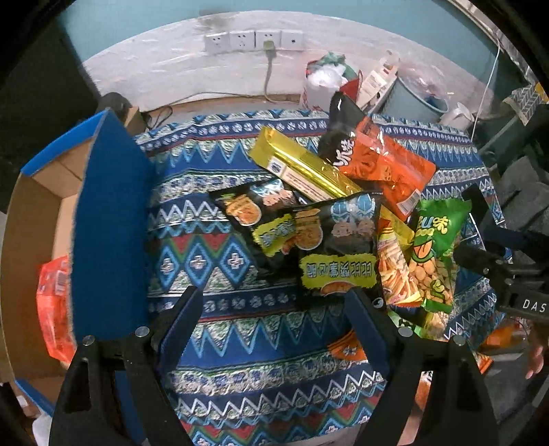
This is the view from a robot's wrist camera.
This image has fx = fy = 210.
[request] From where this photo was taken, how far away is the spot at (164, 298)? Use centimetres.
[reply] 18.1 cm
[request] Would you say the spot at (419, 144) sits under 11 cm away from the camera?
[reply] no
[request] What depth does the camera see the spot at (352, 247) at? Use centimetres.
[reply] 15.7 cm
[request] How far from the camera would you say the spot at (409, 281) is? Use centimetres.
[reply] 16.7 cm
